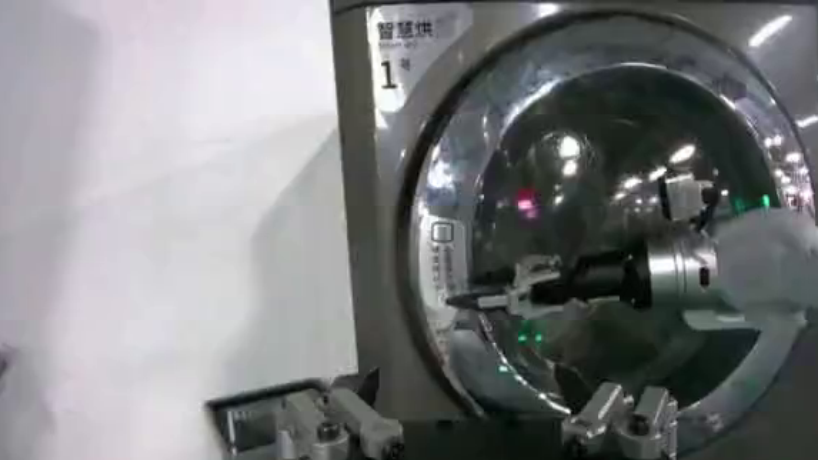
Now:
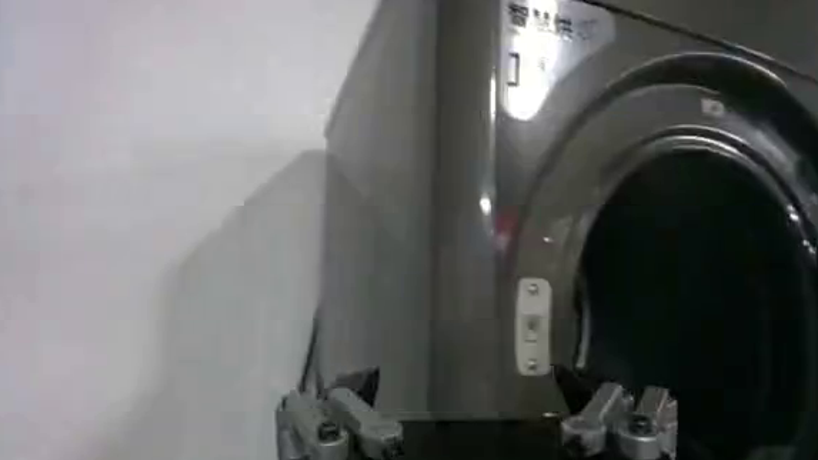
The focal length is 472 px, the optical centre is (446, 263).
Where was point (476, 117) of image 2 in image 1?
[362, 116]
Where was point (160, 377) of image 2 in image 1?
[262, 309]
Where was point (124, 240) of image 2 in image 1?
[221, 210]
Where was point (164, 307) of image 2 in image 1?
[257, 257]
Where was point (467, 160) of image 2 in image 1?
[360, 149]
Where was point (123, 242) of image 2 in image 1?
[220, 211]
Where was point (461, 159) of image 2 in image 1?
[356, 148]
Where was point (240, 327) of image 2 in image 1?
[313, 268]
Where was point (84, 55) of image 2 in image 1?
[169, 69]
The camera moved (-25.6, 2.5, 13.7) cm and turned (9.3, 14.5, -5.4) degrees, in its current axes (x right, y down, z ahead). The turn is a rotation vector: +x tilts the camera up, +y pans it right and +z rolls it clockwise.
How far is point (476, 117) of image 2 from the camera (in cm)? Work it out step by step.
Same point in image 1: (362, 116)
Lens distortion: small
Without the rotation = (362, 116) rotated by (-9.3, -14.5, 5.4) degrees = (248, 176)
Disparity in x = 248 - 476 = -228 px
Pixels from centre = 248 - 446 = -198 px
Depth = (focal length * move right - pixels from centre * move ahead) / disparity = (472 * (-25.6) - (-198) * 13.7) / (-228) = (-12083.2 - (-2712.6)) / (-228) = -9370.6 / (-228) = 41.1 cm
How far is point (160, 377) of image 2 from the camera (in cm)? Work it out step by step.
Same point in image 1: (262, 309)
Lens distortion: small
Without the rotation = (262, 309) rotated by (-9.3, -14.5, 5.4) degrees = (89, 375)
Disparity in x = 89 - 160 = -71 px
Pixels from centre = 89 - 446 = -357 px
Depth = (focal length * move right - pixels from centre * move ahead) / disparity = (472 * (-25.6) - (-357) * 13.7) / (-71) = (-12083.2 - (-4890.9)) / (-71) = -7192.3 / (-71) = 101.3 cm
